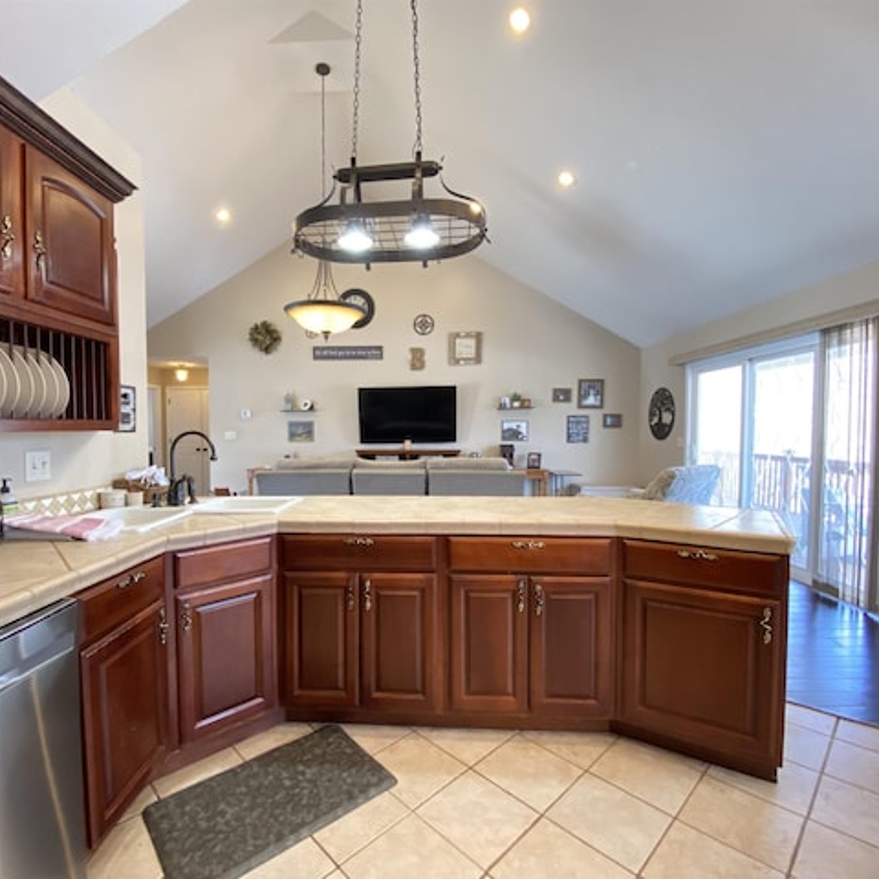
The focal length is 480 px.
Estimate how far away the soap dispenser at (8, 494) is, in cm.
170.4
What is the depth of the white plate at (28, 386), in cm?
163.8
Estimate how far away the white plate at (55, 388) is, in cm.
177.1
